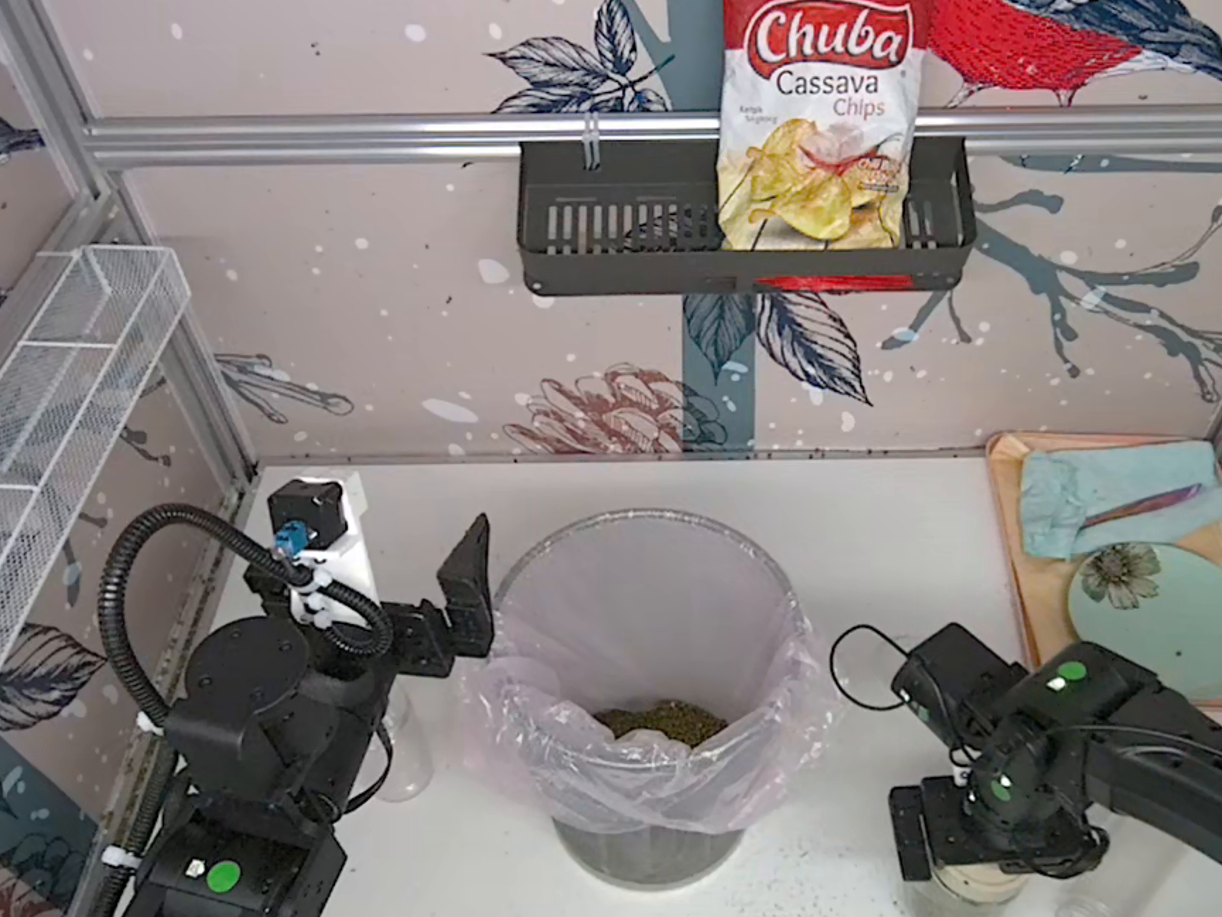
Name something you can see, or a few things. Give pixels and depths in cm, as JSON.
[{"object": "iridescent pink utensil", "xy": [1102, 517], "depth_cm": 116.7}, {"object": "mesh waste bin", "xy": [641, 858], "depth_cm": 84.7}, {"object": "teal folded cloth", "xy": [1081, 500], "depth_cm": 118.7}, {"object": "mung beans in bin", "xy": [678, 721], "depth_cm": 99.0}]
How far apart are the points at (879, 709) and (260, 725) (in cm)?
43.2
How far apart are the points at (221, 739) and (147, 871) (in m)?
0.10
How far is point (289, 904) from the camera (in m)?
0.49
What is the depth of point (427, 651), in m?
0.61
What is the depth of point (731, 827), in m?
0.76
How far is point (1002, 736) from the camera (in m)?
0.59
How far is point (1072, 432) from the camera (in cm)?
126.4
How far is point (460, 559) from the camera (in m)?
0.61
